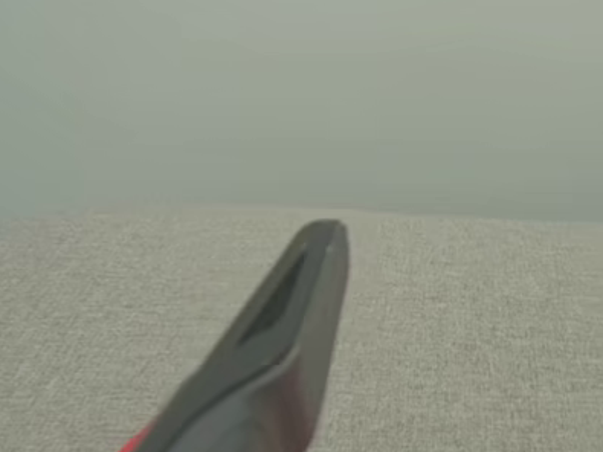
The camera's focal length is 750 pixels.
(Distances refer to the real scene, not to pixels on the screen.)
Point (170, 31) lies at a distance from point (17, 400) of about 46 cm.
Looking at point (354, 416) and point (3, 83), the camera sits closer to point (354, 416).
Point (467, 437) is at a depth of 28 cm.
